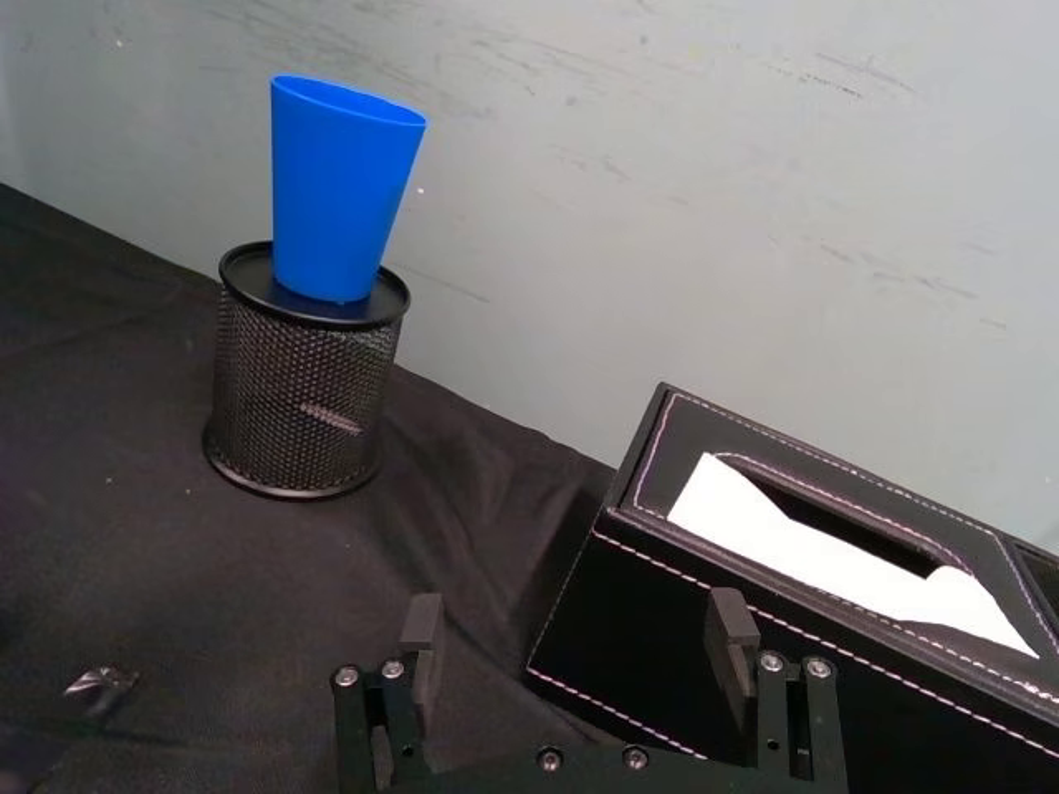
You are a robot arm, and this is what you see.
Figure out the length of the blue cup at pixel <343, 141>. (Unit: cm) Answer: The length of the blue cup at pixel <343, 141> is about 9.5 cm.
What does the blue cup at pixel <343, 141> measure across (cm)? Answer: A grasp on the blue cup at pixel <343, 141> requires a jaw opening of about 5.1 cm.
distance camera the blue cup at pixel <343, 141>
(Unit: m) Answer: The range from the camera to the blue cup at pixel <343, 141> is 0.247 m.
